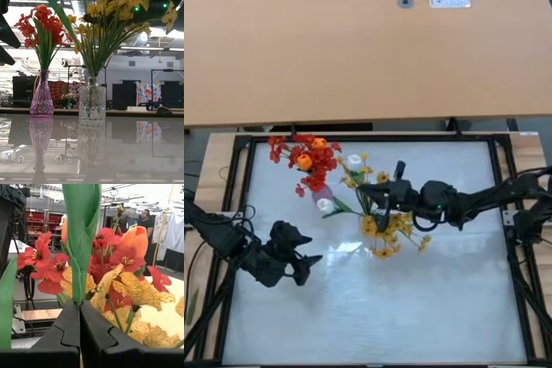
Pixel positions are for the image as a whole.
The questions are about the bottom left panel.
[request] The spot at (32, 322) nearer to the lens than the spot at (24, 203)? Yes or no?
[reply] no
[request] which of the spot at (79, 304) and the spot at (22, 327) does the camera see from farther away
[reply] the spot at (22, 327)
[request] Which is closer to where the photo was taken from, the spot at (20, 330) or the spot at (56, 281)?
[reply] the spot at (56, 281)
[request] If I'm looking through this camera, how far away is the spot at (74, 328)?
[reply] 7 cm
